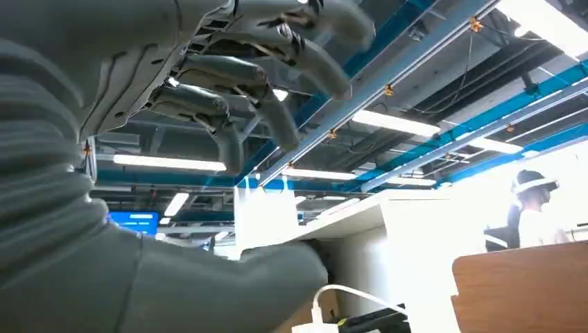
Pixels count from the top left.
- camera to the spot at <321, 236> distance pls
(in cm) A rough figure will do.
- 68 centimeters
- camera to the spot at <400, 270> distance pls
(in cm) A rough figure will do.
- 41 centimeters
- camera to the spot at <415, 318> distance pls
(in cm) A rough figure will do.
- 38 centimeters
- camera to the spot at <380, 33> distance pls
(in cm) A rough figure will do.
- 276 centimeters
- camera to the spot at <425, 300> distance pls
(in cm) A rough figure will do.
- 40 centimeters
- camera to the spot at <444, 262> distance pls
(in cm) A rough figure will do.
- 44 centimeters
